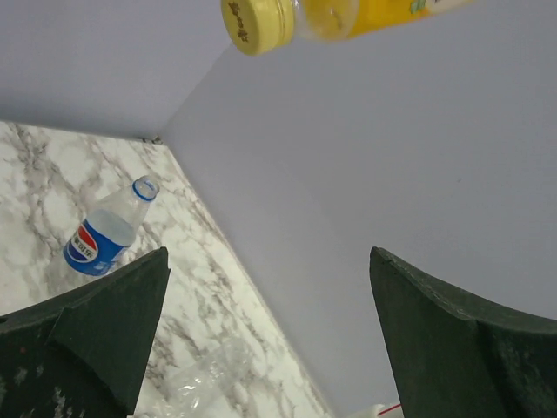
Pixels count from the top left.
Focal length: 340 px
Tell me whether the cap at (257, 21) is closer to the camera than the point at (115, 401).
No

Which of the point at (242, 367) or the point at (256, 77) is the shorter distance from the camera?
Should be the point at (242, 367).

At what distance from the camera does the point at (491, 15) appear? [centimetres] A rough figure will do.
Estimated at 57cm.

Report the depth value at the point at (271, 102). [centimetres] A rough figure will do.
The point at (271, 102) sits about 78cm away.

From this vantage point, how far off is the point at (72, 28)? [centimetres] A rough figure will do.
It's roughly 57cm from the lens.

